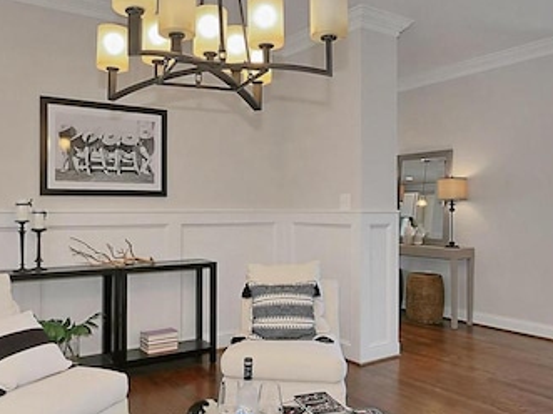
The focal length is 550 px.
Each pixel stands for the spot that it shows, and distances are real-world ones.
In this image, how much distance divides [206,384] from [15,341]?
5.16 ft

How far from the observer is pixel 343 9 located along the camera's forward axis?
215 cm

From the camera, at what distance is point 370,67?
4312 millimetres

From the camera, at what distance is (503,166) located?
5601mm

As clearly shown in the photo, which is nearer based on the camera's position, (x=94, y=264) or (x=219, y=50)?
(x=219, y=50)

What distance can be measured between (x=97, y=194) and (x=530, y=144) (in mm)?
3990

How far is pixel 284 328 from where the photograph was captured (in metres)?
3.28

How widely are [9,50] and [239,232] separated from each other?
2200 millimetres

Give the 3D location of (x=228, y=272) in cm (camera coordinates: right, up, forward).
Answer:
(-42, -57, 465)

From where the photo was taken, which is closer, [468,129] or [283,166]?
[283,166]

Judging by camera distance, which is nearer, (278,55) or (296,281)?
(296,281)

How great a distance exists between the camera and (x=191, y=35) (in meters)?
2.01

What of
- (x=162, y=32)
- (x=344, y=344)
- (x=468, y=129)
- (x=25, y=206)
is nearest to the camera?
(x=162, y=32)

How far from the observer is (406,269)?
6.50 metres

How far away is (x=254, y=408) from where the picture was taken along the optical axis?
6.42 feet

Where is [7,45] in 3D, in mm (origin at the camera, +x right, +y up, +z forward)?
(-1799, 1068, 3685)

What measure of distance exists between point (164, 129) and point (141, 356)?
68.6 inches

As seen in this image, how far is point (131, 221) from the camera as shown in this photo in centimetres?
414

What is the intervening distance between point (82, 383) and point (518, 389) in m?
2.83

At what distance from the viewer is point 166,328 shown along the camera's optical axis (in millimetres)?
4252

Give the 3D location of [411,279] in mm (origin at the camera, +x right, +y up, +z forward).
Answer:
(1455, -796, 5962)

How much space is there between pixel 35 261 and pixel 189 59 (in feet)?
7.76

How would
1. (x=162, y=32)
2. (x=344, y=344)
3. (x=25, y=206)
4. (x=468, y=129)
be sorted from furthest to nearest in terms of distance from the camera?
(x=468, y=129)
(x=344, y=344)
(x=25, y=206)
(x=162, y=32)
